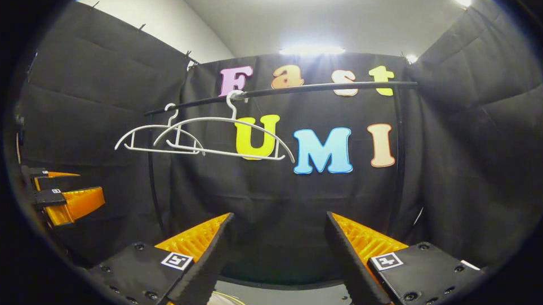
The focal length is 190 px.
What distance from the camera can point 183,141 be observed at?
1.206 meters

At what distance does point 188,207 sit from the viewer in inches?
43.69

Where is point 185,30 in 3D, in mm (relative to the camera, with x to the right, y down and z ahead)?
(-1232, -1858, 1729)

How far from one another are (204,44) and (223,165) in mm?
2283

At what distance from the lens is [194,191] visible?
1.124 m

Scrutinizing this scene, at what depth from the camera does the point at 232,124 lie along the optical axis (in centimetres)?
117.1

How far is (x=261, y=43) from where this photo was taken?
2.441m

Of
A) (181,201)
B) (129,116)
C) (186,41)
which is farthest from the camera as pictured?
(186,41)

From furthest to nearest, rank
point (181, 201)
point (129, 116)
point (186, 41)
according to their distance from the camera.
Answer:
point (186, 41) → point (181, 201) → point (129, 116)

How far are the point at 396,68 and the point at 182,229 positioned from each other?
2.055 metres

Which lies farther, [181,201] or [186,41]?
[186,41]

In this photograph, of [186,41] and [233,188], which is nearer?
[233,188]

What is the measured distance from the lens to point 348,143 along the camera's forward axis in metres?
0.992

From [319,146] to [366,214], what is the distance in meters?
0.558

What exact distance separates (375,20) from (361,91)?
1.780 metres

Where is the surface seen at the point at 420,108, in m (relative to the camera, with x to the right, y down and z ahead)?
(0.948, -0.301, 0.828)

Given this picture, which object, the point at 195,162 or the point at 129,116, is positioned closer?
the point at 129,116

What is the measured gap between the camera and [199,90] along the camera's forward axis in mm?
1263

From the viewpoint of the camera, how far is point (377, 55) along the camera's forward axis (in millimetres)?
1011

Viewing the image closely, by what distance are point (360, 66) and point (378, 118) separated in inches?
18.32

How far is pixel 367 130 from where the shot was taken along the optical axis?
97.2 cm

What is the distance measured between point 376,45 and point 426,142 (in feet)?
7.471

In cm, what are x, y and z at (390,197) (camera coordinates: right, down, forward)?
(72.1, 33.2, 90.2)
